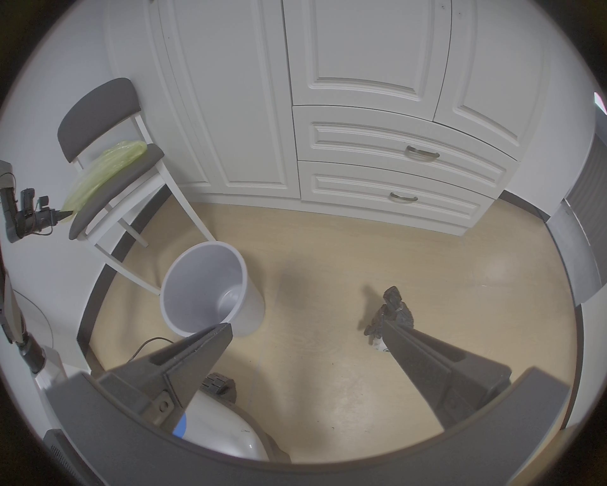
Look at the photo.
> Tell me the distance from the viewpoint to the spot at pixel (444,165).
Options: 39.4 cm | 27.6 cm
39.4 cm
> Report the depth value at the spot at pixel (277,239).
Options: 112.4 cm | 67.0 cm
67.0 cm
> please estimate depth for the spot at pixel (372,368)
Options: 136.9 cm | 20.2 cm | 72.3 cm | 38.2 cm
38.2 cm
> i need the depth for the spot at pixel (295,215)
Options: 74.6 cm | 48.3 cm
74.6 cm
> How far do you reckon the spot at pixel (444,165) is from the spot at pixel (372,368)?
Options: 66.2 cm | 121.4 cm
66.2 cm
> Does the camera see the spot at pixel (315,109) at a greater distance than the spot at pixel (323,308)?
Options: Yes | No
No
